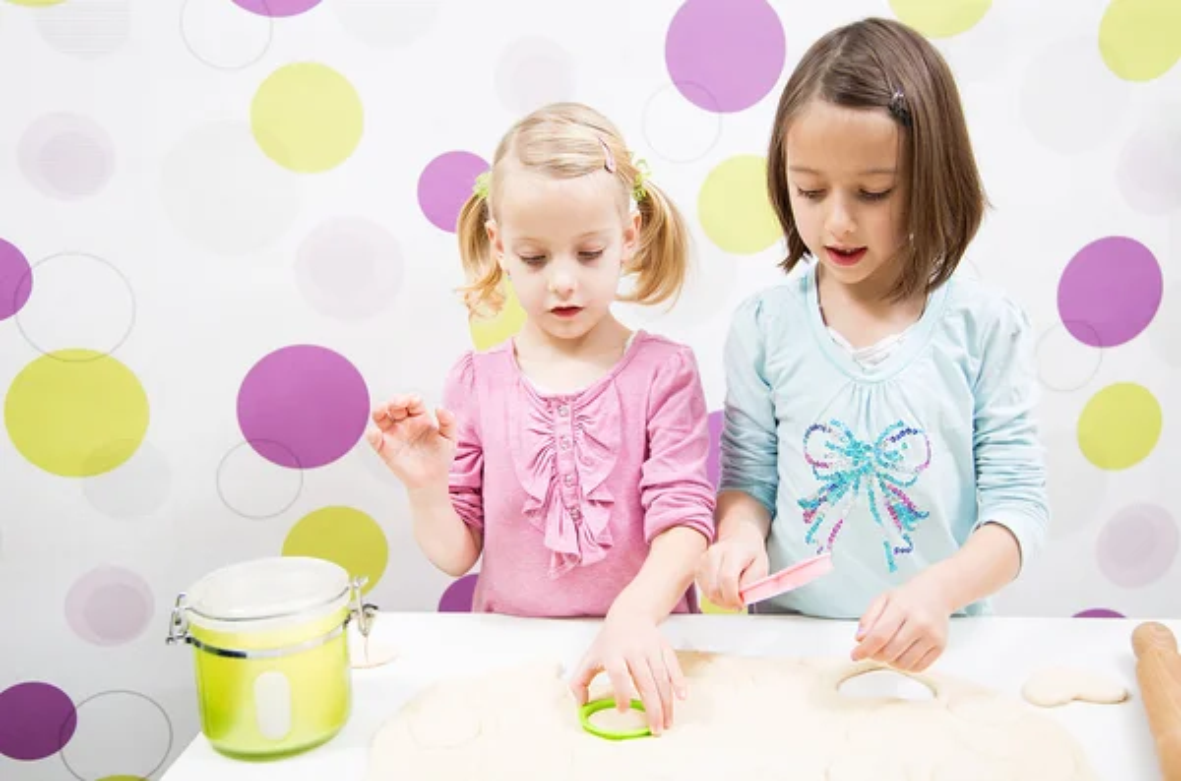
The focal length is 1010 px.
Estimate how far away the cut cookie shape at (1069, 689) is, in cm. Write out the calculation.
Opposite edges: (1020, 691), (1129, 691)
Actual size ≈ 8.0 cm
Apparent size = 1129 - 1020 = 109 px
Depth = focal length × actual size / apparent size = 1010 × 8.0 / 109 = 74.1 cm
